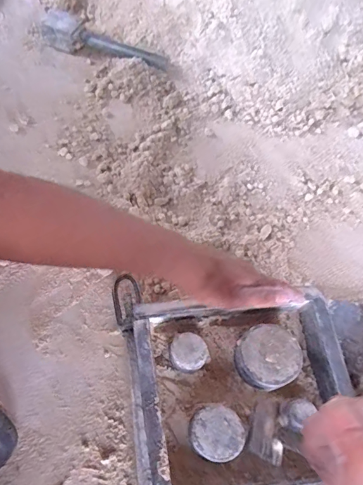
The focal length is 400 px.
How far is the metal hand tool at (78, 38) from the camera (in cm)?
76.9
